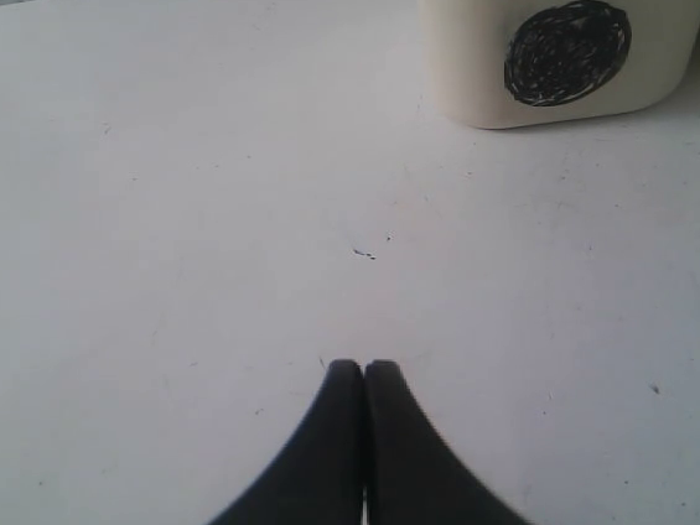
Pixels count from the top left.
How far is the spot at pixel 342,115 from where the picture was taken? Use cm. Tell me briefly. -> Close to 41.6 centimeters.
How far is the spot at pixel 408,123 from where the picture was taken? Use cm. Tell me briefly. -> Close to 39.6 centimeters.
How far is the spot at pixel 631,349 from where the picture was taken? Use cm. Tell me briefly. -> Close to 25.7 centimeters.
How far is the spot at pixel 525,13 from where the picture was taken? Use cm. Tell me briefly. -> Close to 30.7 centimeters.
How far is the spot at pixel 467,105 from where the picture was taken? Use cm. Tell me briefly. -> Close to 36.1 centimeters.
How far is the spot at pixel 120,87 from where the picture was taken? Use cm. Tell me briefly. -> Close to 49.4 centimeters.
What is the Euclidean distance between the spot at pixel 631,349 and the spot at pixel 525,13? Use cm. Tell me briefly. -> Roughly 17.3 centimeters.
